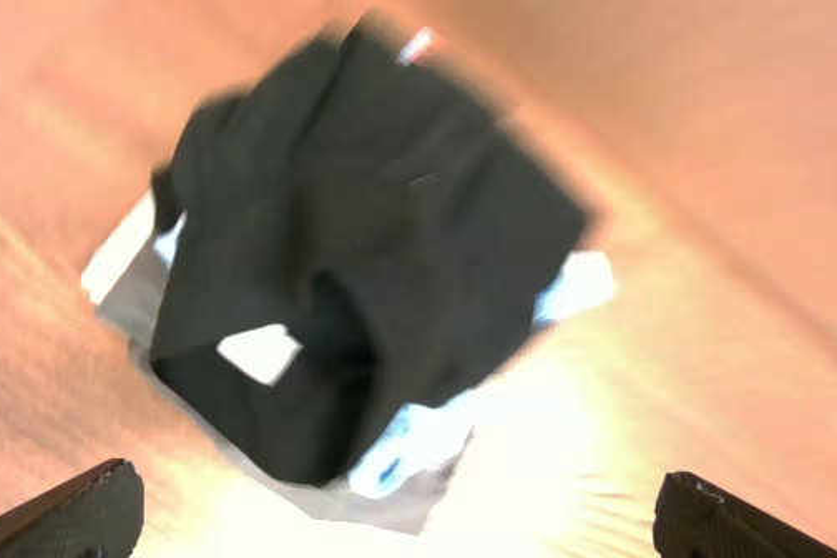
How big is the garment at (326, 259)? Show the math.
Actual span: about 21.2 cm
Edge pixels: (185, 401), (480, 106)
Apparent span = sqrt((480 - 185)^2 + (401 - 106)^2) = 417 px
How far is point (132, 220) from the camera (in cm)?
39.4
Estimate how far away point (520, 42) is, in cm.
46.8
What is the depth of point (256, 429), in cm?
27.3
